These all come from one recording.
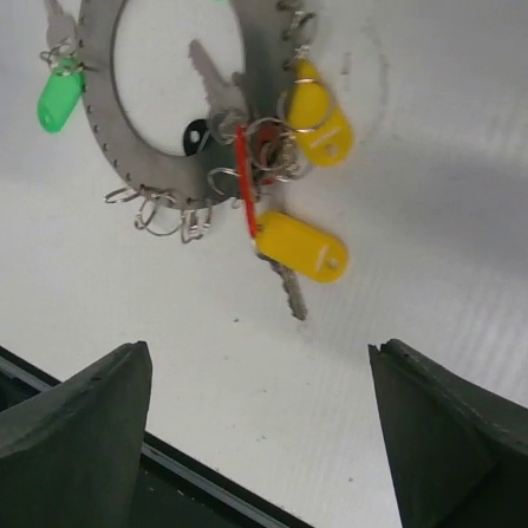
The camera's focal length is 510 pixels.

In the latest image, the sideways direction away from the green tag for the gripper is right.
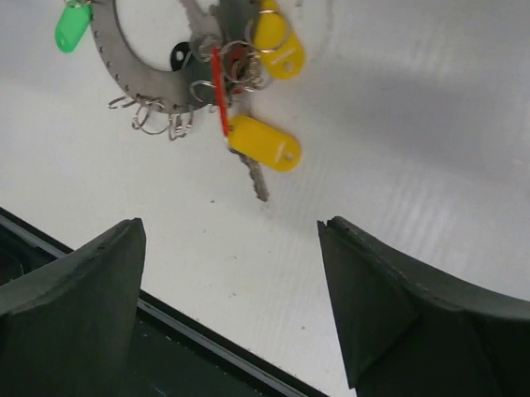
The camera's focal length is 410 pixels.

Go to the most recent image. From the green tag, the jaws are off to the right as seen in the photo.
